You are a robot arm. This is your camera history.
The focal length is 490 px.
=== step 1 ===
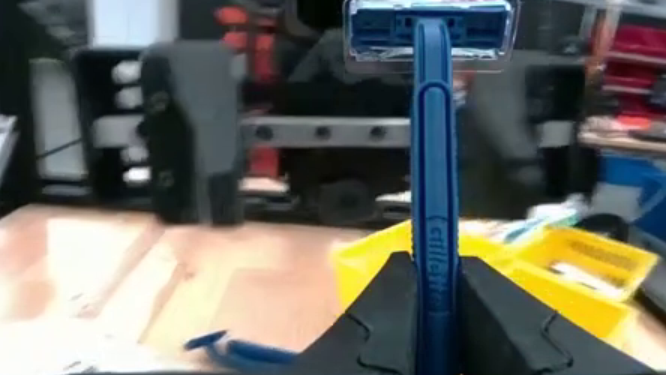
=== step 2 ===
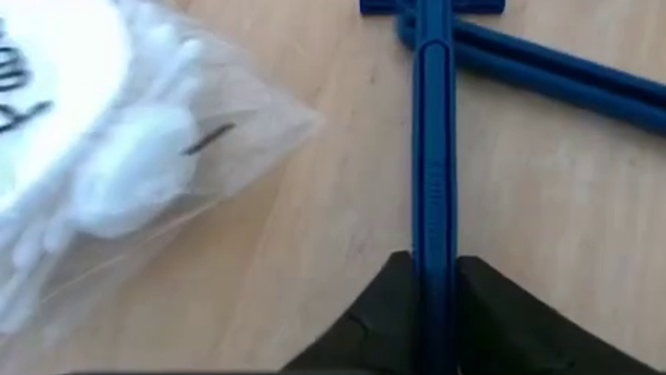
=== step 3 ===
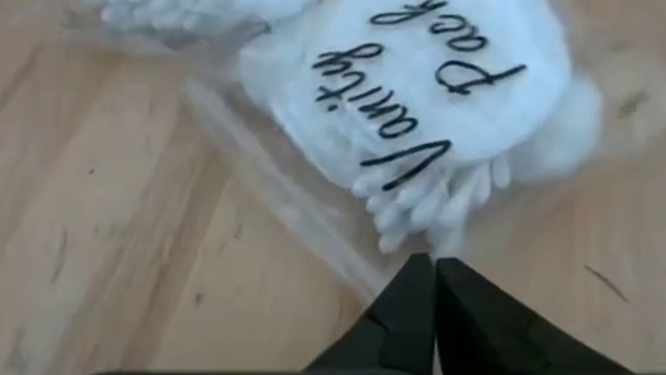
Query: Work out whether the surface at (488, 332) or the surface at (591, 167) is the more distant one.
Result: surface at (591, 167)
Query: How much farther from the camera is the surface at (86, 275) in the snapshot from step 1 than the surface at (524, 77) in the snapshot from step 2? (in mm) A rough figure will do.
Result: 367
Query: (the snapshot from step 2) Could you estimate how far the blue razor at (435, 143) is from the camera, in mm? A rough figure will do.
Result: 106
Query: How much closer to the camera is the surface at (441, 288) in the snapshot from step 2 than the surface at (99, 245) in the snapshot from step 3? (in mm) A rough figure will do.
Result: 32
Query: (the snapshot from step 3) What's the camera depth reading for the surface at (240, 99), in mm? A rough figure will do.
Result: 147
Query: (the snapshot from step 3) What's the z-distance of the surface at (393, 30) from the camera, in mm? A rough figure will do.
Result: 125
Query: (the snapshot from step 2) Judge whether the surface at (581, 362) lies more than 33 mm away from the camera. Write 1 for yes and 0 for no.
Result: 1
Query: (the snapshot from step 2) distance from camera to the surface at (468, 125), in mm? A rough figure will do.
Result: 125
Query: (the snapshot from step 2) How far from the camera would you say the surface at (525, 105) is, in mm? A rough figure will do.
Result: 124
